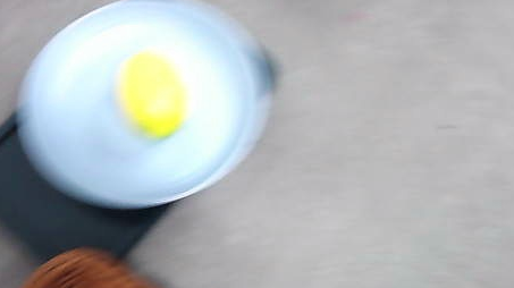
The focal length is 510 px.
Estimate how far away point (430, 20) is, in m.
0.480
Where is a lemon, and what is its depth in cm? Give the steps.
Position in the image: (152, 93)
Edges: (132, 55), (172, 134)
Size in pixels = sqrt((172 - 132)**2 + (134 - 55)**2) = 89 px
Real size ~ 7.2 cm
Depth = focal length * real size / size in pixels = 510 * 7.2 / 89 = 41.3 cm
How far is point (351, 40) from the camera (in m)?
0.479
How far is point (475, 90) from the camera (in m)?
0.454
